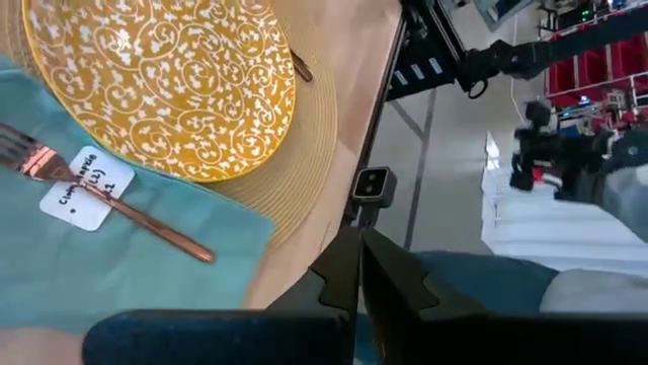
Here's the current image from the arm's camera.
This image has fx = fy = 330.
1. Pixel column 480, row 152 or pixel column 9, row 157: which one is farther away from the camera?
pixel column 480, row 152
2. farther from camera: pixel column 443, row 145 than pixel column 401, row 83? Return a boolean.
true
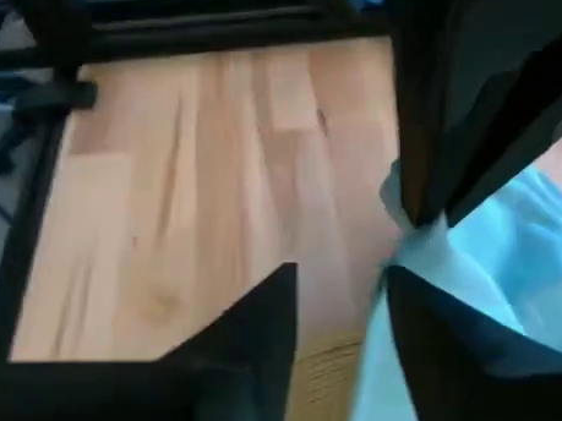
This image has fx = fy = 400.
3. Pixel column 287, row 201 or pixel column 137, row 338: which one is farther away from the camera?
pixel column 287, row 201
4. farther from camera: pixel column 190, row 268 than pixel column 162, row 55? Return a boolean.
false
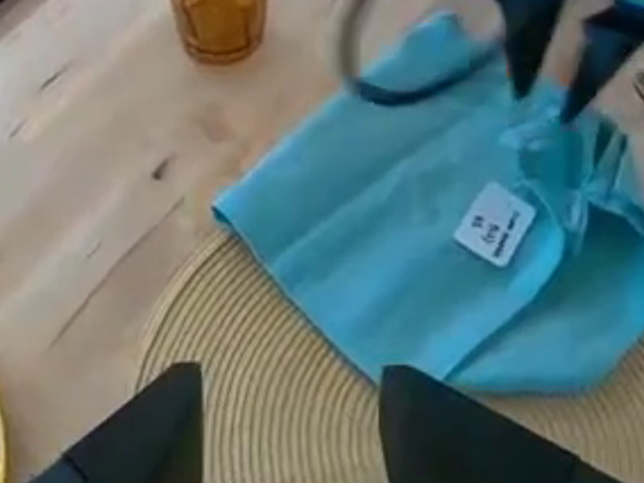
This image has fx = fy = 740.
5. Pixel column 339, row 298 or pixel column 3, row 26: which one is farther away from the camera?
pixel column 3, row 26
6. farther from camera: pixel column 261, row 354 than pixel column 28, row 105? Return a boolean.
false
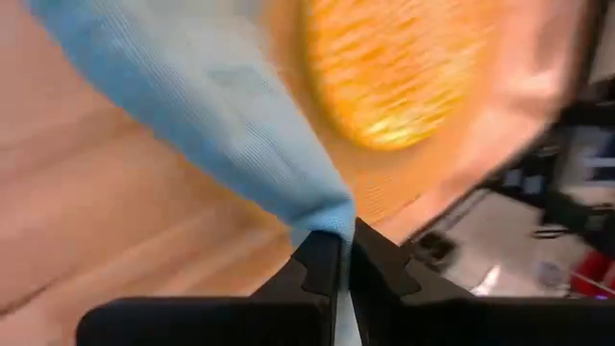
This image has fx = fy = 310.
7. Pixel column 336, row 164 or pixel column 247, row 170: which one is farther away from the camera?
pixel column 336, row 164
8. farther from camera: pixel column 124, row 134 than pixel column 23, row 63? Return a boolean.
true
